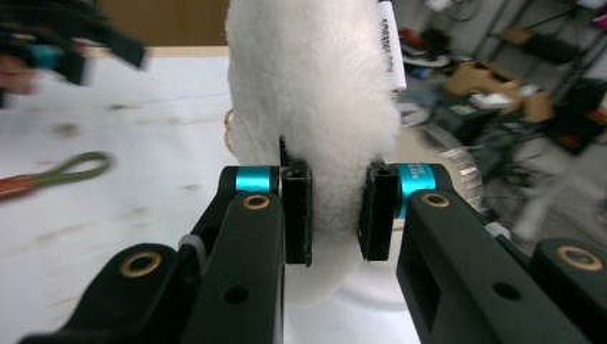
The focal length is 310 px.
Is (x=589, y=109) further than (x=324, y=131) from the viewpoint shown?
Yes

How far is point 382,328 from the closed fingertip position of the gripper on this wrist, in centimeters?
18.9

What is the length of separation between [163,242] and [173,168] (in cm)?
9.5

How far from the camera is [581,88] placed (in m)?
2.123

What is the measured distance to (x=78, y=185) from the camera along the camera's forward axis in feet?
0.938

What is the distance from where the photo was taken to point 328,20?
0.090 meters

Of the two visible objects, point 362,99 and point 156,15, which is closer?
point 362,99

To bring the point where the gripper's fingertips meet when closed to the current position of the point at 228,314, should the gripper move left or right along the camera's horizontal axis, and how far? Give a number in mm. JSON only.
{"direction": "left", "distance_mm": 19}

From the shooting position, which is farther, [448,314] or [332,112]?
[332,112]

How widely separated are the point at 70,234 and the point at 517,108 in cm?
251.6

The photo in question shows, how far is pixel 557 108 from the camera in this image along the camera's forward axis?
225.3 centimetres

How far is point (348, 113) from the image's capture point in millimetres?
91

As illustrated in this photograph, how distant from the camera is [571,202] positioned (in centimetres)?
173.8

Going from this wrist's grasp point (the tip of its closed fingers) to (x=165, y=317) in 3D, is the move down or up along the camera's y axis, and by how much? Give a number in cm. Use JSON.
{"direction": "down", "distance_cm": 1.7}

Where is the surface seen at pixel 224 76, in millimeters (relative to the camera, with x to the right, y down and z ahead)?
(-131, -157, 514)

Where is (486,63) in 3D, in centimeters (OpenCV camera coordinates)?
(146.8, -86.5, 248.1)

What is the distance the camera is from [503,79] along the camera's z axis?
2.326 m

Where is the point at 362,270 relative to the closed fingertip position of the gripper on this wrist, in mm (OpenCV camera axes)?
(44, 80, 160)

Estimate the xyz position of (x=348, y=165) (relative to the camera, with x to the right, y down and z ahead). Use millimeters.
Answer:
(14, -2, 94)

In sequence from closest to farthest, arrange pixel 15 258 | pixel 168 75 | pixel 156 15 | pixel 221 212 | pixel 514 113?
pixel 221 212 → pixel 15 258 → pixel 168 75 → pixel 156 15 → pixel 514 113

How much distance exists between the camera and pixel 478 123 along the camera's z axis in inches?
59.13

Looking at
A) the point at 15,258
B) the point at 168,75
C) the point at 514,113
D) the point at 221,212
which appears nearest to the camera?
the point at 221,212

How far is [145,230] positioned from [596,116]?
2.799 m

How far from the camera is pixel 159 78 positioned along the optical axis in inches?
18.27

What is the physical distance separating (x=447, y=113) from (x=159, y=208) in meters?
1.426

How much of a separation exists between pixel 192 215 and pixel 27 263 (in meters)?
0.120

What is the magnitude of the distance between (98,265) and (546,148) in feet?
8.998
